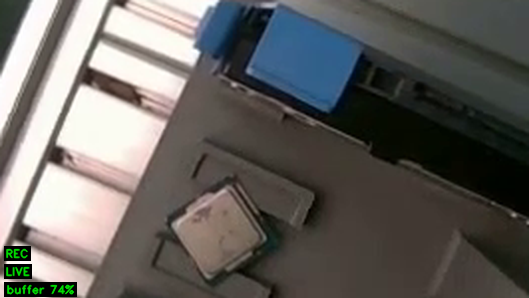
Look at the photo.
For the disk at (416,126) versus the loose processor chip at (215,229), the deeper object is the loose processor chip.
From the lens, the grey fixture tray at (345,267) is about 361 mm away.
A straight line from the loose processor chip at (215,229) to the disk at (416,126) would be 162 mm long.
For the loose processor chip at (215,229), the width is 36 mm.
